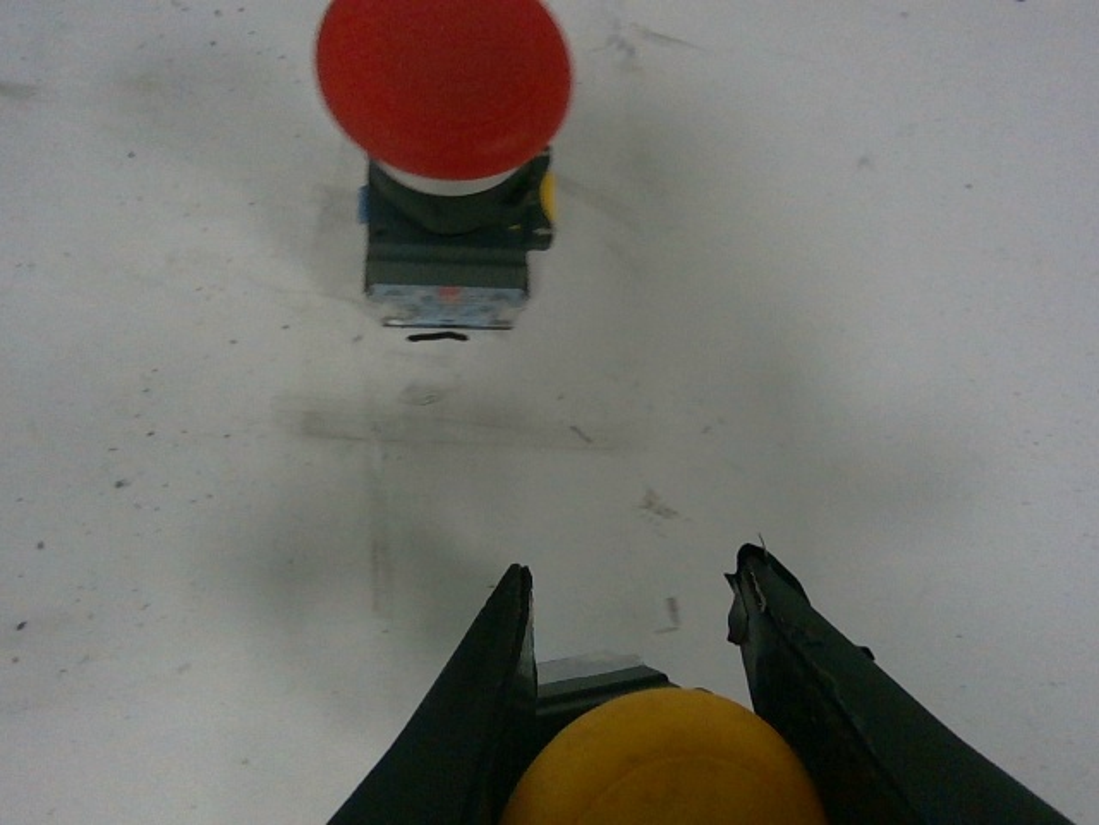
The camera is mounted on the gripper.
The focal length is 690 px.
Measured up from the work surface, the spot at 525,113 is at 77 mm.
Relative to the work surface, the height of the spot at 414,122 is 76 mm.
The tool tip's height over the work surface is 63 mm.
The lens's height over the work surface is 163 mm.
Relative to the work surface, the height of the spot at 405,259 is 35 mm.
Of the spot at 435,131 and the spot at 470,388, the spot at 435,131 is higher.
